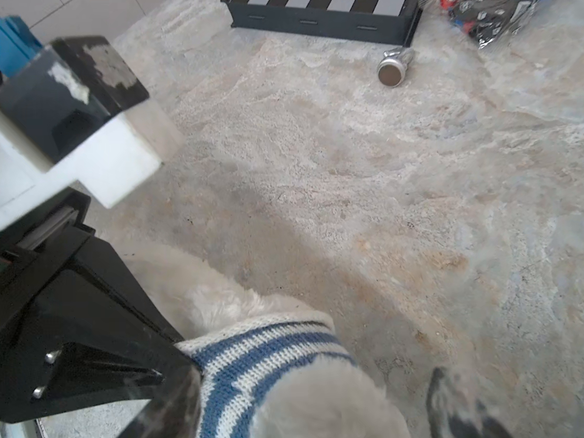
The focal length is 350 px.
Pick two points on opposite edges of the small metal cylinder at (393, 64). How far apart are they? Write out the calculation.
Actual size ≈ 4.8 cm
Opposite edges: (385, 86), (401, 47)
Apparent size = sqrt((401 - 385)^2 + (86 - 47)^2) = 42 px
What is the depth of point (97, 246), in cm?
16.2
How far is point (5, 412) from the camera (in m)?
0.144
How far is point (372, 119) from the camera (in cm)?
36.2
